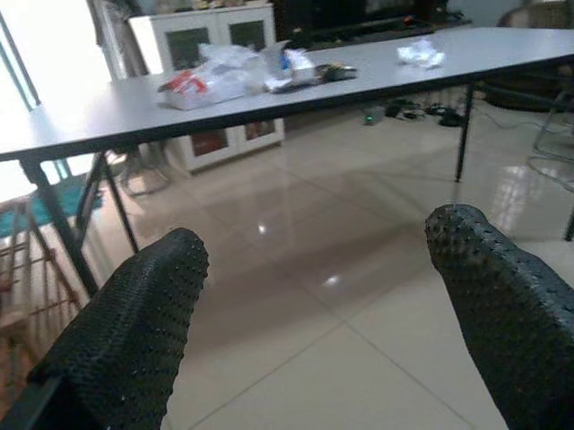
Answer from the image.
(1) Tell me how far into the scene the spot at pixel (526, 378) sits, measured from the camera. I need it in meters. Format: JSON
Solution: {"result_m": 0.064}
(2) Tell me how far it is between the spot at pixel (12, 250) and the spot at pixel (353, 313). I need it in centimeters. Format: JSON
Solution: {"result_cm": 85.6}
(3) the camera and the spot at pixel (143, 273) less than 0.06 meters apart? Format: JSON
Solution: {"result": false}
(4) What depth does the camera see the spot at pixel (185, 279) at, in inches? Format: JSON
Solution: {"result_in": 3.4}
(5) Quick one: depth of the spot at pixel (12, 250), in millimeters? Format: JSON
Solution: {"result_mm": 770}
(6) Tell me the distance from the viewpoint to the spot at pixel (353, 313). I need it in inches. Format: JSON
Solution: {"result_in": 41.8}
